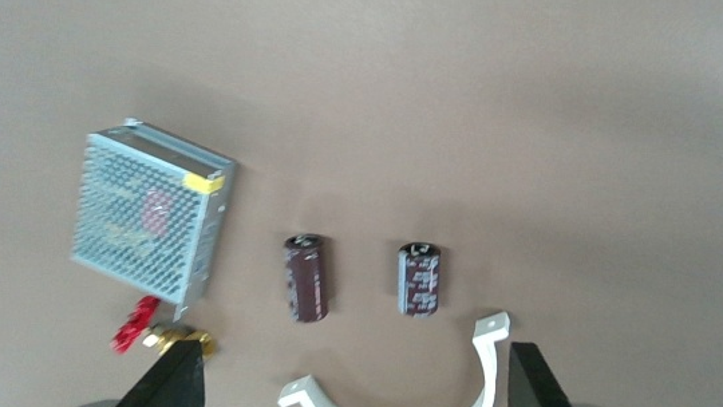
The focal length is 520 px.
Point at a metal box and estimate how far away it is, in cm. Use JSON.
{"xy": [153, 188], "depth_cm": 38.0}
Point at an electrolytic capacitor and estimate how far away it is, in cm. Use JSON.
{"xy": [418, 256], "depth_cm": 36.4}
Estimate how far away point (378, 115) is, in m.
0.370
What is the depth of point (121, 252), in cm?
40.3
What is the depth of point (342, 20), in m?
0.358
